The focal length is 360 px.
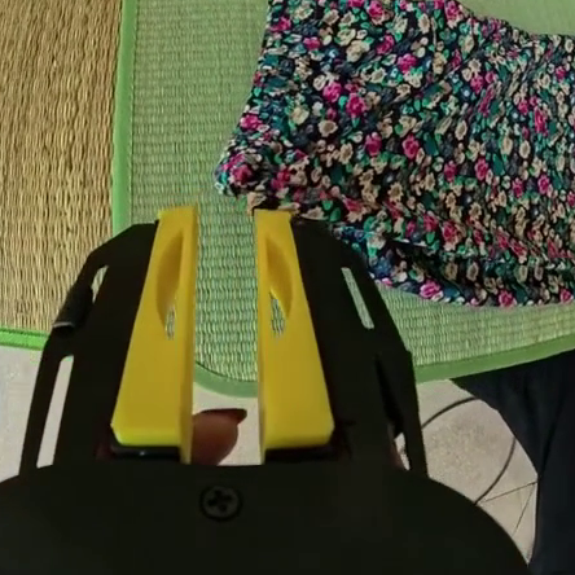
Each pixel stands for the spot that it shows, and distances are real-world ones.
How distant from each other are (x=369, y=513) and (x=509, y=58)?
1.379 ft

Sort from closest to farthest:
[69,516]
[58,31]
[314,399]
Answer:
[69,516], [314,399], [58,31]

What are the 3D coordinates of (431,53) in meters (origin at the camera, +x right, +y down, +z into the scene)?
(0.141, -0.204, 0.280)

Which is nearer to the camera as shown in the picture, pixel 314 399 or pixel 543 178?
pixel 314 399

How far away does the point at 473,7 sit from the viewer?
11.73 inches

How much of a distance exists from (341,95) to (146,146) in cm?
17.1

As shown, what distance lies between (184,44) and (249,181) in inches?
5.54

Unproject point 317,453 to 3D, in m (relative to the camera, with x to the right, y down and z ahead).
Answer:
(0.007, 0.033, 0.070)

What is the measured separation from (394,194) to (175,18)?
0.250 metres

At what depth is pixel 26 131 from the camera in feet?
0.806

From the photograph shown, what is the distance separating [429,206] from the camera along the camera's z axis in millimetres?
304

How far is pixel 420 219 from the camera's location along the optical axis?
11.64 inches

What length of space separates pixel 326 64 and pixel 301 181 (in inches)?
4.20

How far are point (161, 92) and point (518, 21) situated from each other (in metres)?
0.411

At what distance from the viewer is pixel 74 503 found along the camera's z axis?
4.7cm

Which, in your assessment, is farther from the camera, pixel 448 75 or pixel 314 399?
pixel 448 75

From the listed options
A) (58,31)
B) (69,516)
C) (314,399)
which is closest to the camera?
(69,516)

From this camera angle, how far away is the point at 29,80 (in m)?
0.240

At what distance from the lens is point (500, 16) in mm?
305

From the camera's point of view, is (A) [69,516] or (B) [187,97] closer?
(A) [69,516]

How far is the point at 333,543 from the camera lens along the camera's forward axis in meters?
0.050

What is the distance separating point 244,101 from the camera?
10.88 inches

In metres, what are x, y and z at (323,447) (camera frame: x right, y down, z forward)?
(0.008, 0.032, 0.070)
